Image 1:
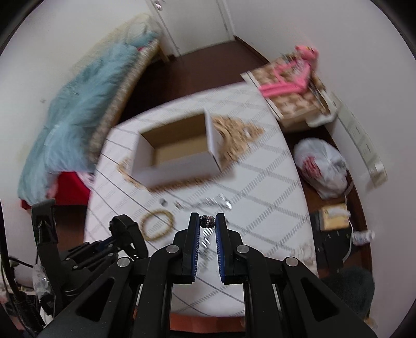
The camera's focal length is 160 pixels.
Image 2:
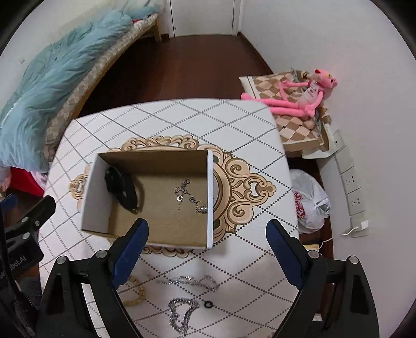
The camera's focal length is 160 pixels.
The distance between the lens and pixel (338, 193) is 51.9 centimeters.
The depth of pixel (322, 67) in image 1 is 46.3 centimeters.
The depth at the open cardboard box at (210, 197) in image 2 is 17.7 centimeters.
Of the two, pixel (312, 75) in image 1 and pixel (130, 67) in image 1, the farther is pixel (130, 67) in image 1.
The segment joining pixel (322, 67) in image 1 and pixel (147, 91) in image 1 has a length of 171.4 centimeters.
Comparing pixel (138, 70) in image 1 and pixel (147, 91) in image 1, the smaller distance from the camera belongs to pixel (138, 70) in image 1.
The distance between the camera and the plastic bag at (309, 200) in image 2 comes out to 51.3 centimeters.
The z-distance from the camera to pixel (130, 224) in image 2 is 23.1 centimeters.
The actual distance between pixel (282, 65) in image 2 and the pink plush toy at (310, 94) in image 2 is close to 53.2 centimeters.
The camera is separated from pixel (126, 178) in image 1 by 39.7 centimeters.
